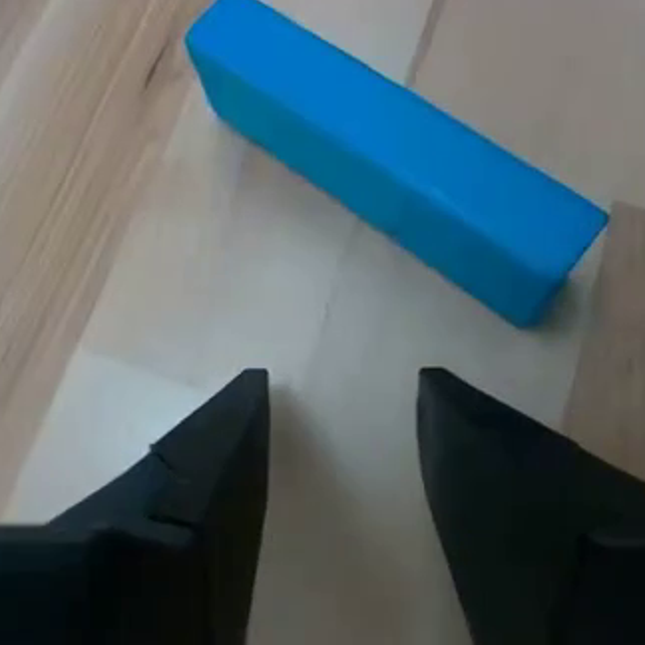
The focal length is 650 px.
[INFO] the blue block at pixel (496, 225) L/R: Right
